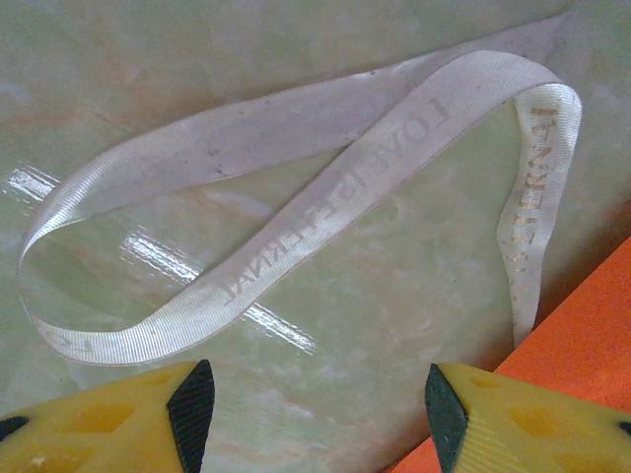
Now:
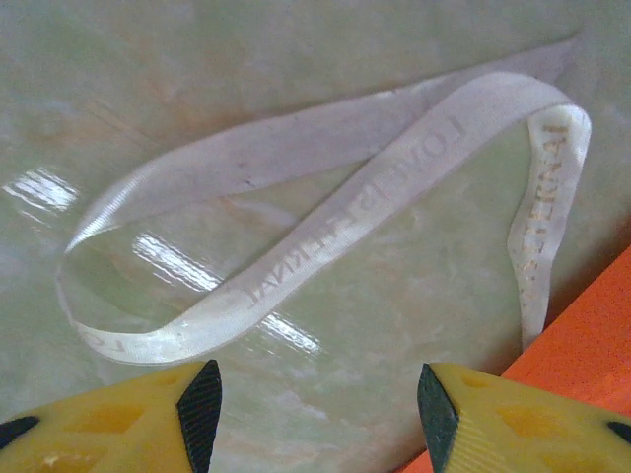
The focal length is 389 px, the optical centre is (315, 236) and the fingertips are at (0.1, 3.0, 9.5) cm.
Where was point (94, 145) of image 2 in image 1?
[50, 132]
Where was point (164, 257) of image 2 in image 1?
[134, 252]
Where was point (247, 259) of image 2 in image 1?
[223, 253]
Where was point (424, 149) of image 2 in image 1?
[405, 133]
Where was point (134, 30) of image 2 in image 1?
[89, 6]
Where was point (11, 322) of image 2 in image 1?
out of view
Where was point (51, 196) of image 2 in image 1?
[7, 187]
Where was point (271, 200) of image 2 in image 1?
[245, 190]
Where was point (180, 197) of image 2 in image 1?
[147, 187]
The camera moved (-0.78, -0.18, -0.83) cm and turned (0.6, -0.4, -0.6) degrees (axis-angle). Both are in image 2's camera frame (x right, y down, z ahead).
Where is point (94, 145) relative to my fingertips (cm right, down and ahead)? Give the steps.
In image 1: (50, 132)
Lens distortion: small
Without the rotation = (50, 132) rotated by (-0.6, 0.4, 0.6) degrees = (56, 134)
Disparity in x = 56 - 94 = -38 px
Pixels from centre = 56 - 315 = -259 px
Depth = (focal length * move right - pixels from centre * move ahead) / disparity = (389 * (-0.78) - (-259) * (-0.83)) / (-38) = (-303.42 - 214.97) / (-38) = -518.39 / (-38) = 13.6 cm
Right of the camera = (x - centre x) * depth / focal length = (94 - 315) * 13.6 / 389 = -7.7 cm
Down from the camera = (y - centre y) * depth / focal length = (145 - 236) * 13.6 / 389 = -3.2 cm
Offset = (right, down, depth) - fingertips = (-7.7, -3.2, 13.6) - (0.1, 3.0, 9.5) = (-7.8, -6.2, 4.1) cm
Between the fingers? no
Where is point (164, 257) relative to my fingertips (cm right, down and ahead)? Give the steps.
In image 1: (134, 252)
Lens distortion: small
Without the rotation = (134, 252) rotated by (-0.6, 0.4, 0.6) degrees = (137, 254)
Disparity in x = 137 - 164 = -27 px
Pixels from centre = 137 - 315 = -178 px
Depth = (focal length * move right - pixels from centre * move ahead) / disparity = (389 * (-0.78) - (-178) * (-0.83)) / (-27) = (-303.42 - 147.74) / (-27) = -451.16 / (-27) = 16.7 cm
Right of the camera = (x - centre x) * depth / focal length = (164 - 315) * 16.7 / 389 = -6.5 cm
Down from the camera = (y - centre y) * depth / focal length = (257 - 236) * 16.7 / 389 = 0.9 cm
Offset = (right, down, depth) - fingertips = (-6.5, 0.9, 16.7) - (0.1, 3.0, 9.5) = (-6.6, -2.1, 7.2) cm
Between the fingers? no
